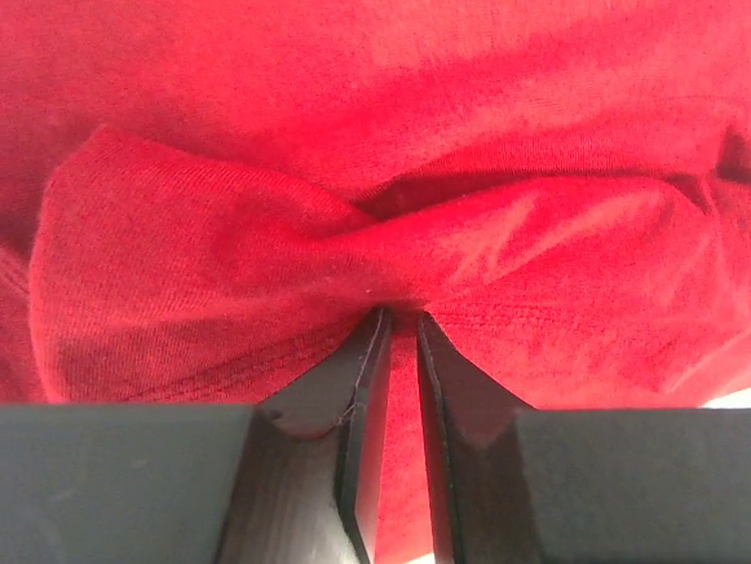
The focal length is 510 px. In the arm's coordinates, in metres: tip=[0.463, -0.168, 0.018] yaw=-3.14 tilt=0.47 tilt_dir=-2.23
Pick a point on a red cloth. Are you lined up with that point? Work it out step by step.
Red cloth: at (556, 146)
Where the gripper would land: (398, 319)
Offset right in the image ≈ 0.048 m
Offset up in the image ≈ 0.047 m
Image right, in the arm's axes = (cos(yaw), sin(yaw)) = (cos(-3.14), sin(-3.14)) = (-1.000, -0.002)
Image up, in the arm's axes = (-sin(yaw), cos(yaw)) = (0.002, -1.000)
Move = offset right × image right + offset up × image up = 0.048 × (-1.000, -0.002) + 0.047 × (0.002, -1.000) = (-0.048, -0.047) m
New position = tip + move = (0.463, -0.168) + (-0.048, -0.047) = (0.415, -0.215) m
Distance to move = √((-0.048)² + (-0.047)²) = 0.067 m
Lined up (within 0.02 m)? 0.067 ≥ 0.02, so no
